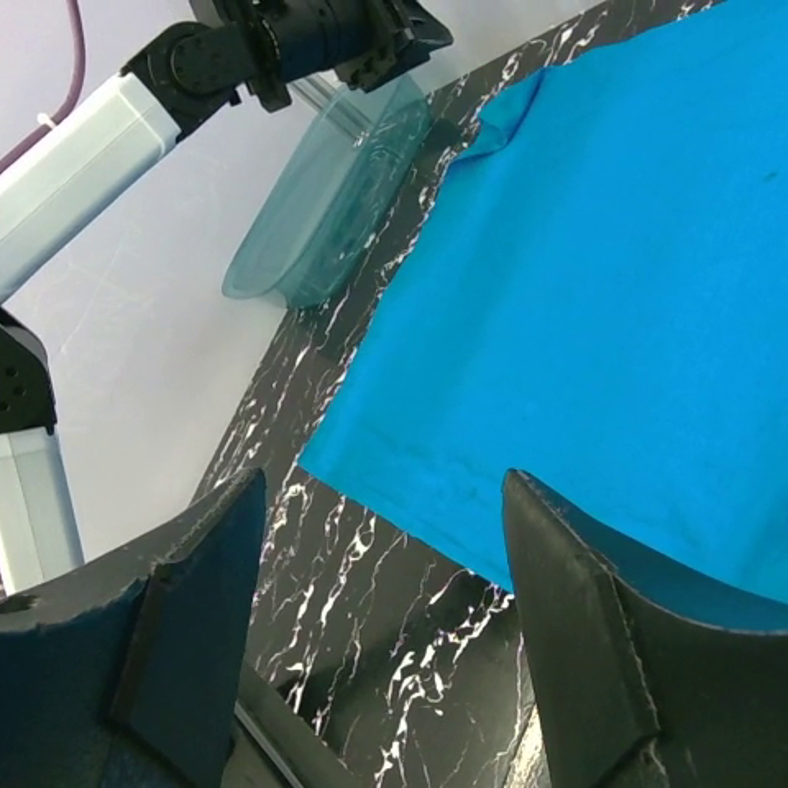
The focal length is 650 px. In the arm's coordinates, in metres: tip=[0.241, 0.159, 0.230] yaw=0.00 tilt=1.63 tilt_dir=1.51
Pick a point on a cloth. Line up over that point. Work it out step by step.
Cloth: pixel (642, 311)
Spot straight below the gripper: (772, 707)
Offset right in the picture ≈ 0.020 m, after correcting for the viewing angle (in raw pixels, the point is left of the landing spot)
Offset up in the picture ≈ 0.231 m
Picture right, in the arm's axes = (cos(yaw), sin(yaw)) = (cos(0.00), sin(0.00)) = (1.000, 0.000)
Picture up, in the arm's axes = (-sin(yaw), cos(yaw)) = (0.000, 1.000)
Move = offset right × picture right + offset up × picture up = 0.020 × (1.000, 0.000) + 0.231 × (0.000, 1.000) = (0.020, 0.231) m
New position = tip + move = (0.241, 0.159) + (0.020, 0.231) = (0.261, 0.390) m
Distance to move = √(0.020² + 0.231²) = 0.232 m
Lined up to begin with (within 0.02 m)? 0.232 ≥ 0.02, so no
